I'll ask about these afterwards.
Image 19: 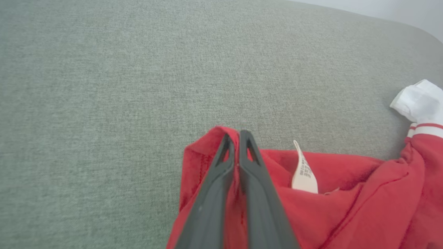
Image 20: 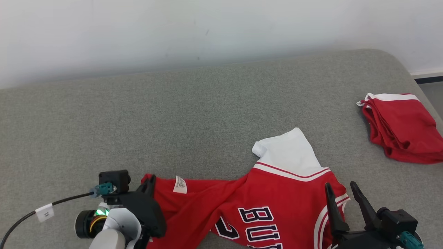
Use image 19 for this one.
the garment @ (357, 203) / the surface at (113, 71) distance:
0.208 meters
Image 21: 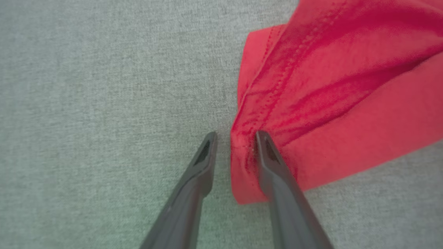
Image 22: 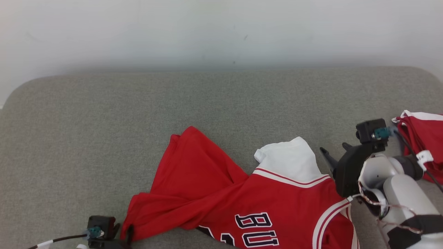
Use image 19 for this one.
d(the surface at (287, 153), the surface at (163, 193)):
0.092 meters
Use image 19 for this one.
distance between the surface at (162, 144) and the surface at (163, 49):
0.099 meters
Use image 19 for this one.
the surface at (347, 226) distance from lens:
0.107 meters
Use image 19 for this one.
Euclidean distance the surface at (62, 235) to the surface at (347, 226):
0.166 meters
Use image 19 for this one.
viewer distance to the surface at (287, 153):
0.141 meters
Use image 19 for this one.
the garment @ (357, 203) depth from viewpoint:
0.116 meters
